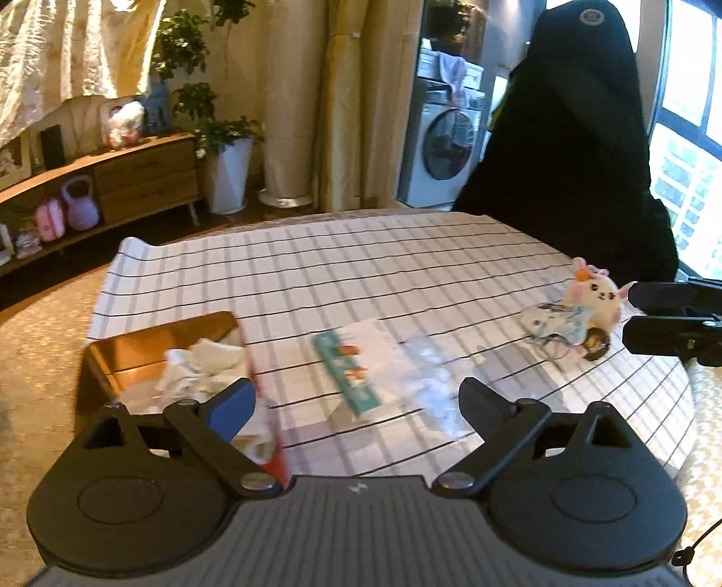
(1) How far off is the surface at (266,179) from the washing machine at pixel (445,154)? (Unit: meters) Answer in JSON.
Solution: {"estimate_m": 1.08}
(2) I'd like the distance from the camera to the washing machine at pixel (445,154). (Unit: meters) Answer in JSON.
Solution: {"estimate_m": 1.89}
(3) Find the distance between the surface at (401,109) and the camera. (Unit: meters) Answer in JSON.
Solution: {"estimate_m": 1.45}
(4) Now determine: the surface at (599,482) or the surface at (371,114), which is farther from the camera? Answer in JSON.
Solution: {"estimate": "surface at (371,114)"}
